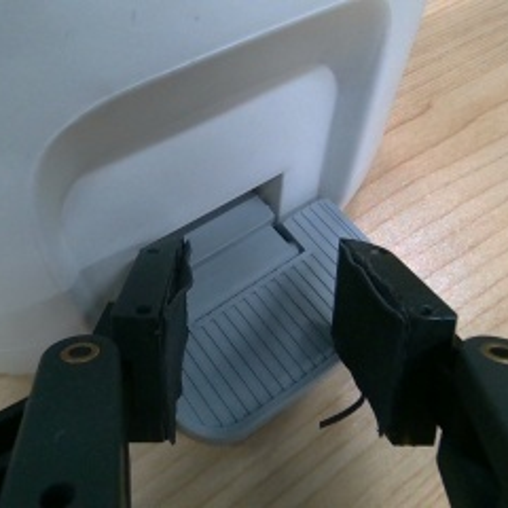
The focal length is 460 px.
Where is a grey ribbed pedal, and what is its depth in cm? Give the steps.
Position in the image: (261, 297)
Edges: (265, 422), (275, 226)
Size in pixels = √((275 - 265)² + (422 - 226)²) = 196 px
Real size ≈ 4.8 cm
Depth = focal length · real size / size in pixels = 460 · 4.8 / 196 = 11.3 cm
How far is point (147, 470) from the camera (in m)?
0.104
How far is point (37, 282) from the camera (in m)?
0.082
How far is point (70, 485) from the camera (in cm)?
4.7
